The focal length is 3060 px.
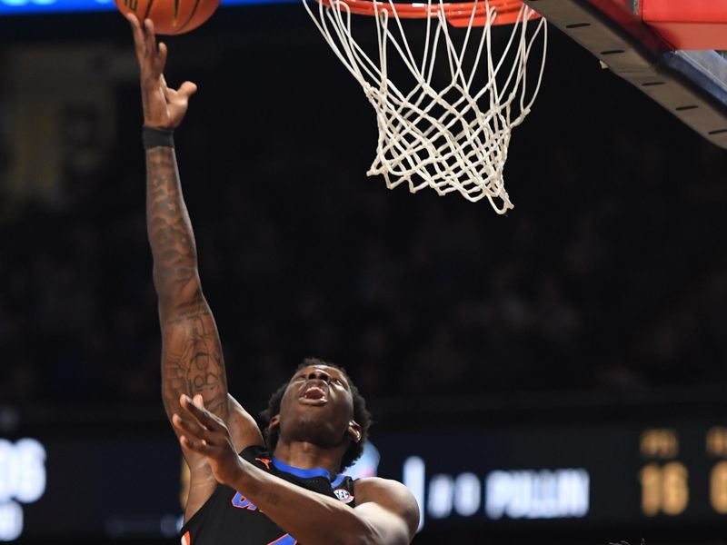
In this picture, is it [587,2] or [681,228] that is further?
[681,228]

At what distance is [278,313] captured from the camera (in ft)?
65.0

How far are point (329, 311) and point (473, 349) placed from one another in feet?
5.56

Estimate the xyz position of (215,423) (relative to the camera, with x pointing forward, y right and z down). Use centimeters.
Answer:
(663, -32, 33)

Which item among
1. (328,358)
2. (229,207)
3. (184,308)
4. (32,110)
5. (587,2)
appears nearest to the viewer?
(587,2)

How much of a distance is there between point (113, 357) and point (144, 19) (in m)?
10.9

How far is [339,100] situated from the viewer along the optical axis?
24500 millimetres

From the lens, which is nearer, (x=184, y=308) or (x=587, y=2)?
(x=587, y=2)

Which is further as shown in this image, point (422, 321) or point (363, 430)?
point (422, 321)

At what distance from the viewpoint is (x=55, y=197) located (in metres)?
24.8

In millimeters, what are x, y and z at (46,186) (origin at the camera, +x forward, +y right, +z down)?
(25375, -2624, -712)

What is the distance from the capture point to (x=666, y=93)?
26.1ft

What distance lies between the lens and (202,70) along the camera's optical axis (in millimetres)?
24922

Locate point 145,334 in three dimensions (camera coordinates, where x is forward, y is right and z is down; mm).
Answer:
(19641, -1396, 399)

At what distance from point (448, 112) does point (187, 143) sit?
14801mm

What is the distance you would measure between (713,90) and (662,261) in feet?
37.1

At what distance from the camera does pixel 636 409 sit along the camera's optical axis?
15.2 m

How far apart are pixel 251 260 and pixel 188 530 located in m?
12.6

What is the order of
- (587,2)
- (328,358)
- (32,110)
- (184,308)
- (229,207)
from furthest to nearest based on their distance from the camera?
1. (32,110)
2. (229,207)
3. (328,358)
4. (184,308)
5. (587,2)

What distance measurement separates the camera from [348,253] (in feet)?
67.7

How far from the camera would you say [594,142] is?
2162 centimetres

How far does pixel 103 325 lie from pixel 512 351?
3.77 meters

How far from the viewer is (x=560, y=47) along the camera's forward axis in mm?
22000
